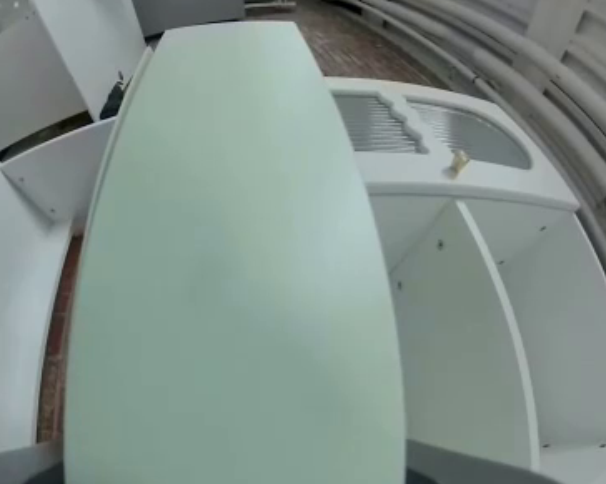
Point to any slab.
(230, 246)
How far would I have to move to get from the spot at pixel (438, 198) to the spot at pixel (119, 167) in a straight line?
Roughly 0.349 m.
